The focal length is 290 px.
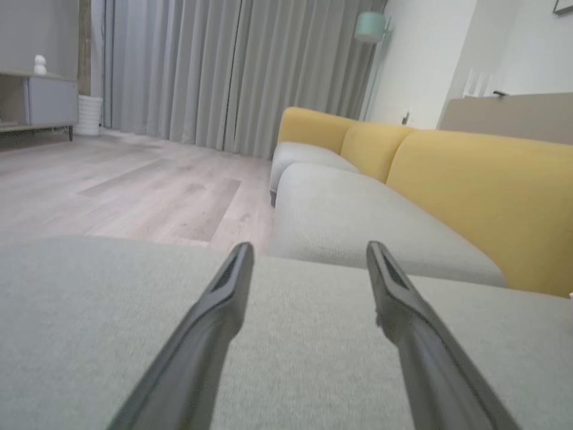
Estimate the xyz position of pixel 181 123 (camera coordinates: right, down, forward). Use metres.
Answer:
(-1.223, -1.068, 3.519)

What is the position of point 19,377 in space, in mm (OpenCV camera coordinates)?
(-185, 112, 199)

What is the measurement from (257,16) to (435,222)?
3.247m

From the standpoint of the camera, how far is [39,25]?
2.382m

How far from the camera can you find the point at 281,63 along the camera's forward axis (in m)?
3.355

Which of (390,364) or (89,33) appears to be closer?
(390,364)

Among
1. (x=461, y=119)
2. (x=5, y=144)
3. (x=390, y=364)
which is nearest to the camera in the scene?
(x=390, y=364)

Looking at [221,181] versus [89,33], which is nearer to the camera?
[221,181]

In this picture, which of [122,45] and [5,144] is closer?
[5,144]

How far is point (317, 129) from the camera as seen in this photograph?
274.9 centimetres

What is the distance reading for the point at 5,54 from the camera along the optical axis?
2127mm

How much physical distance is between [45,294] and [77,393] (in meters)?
0.140

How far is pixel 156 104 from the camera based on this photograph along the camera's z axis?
3448 mm

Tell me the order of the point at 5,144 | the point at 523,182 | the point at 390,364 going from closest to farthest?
the point at 390,364
the point at 523,182
the point at 5,144

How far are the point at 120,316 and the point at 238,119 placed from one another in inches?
137.73

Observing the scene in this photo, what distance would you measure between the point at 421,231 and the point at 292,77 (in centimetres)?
311.4

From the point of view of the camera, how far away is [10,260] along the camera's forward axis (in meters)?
0.343

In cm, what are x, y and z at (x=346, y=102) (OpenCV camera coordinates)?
(72.2, -135.2, 350.4)

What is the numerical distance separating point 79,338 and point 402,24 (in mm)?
3298

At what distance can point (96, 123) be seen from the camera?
2861 mm

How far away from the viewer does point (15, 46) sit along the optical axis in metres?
2.200

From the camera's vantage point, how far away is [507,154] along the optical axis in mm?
840

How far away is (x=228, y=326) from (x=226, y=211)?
5.360 feet
